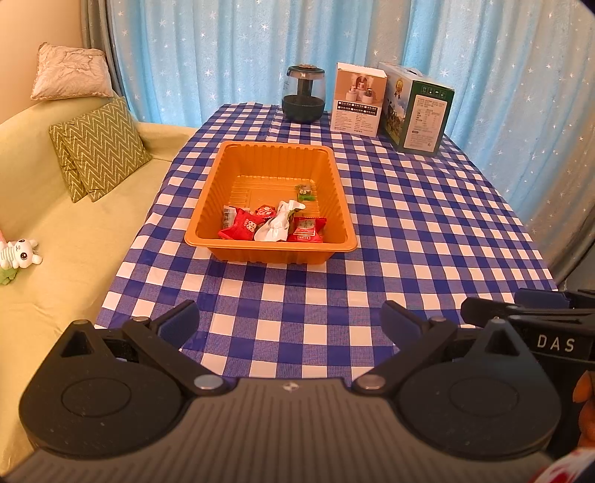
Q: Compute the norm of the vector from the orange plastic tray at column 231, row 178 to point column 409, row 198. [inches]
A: 14.1
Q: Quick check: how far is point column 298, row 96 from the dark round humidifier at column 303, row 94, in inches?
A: 0.6
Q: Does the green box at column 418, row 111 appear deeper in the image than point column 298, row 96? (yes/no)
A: no
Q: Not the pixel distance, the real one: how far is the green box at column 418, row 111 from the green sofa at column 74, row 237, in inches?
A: 47.1
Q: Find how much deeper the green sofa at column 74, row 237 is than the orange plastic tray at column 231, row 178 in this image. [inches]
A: 12.3
